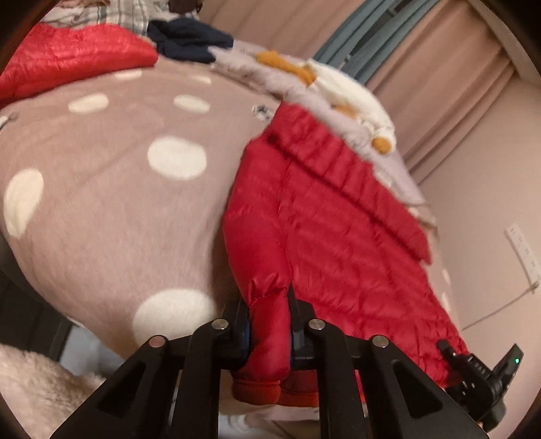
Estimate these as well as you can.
Camera distance of the spot at <328, 281>, in mm?
=> 186 millimeters.
Camera distance of the spot at <332, 310>, in mm?
=> 176 millimeters.
Camera distance of the spot at <227, 378>, in mm?
=> 115 millimeters.
Camera distance of the spot at <92, 203>, in mm?
=> 123 millimeters.
Camera distance of the spot at <384, 170>, in mm?
=> 658 millimeters.
Camera distance of the spot at <338, 61>, in mm?
=> 1010 millimeters.
Need depth of the spot at <364, 134> from the camera. Measure in mm.
=> 672 millimeters.
How far is the spot at <338, 61> from the spot at <227, 378>, in mm?
=> 1620 millimeters.
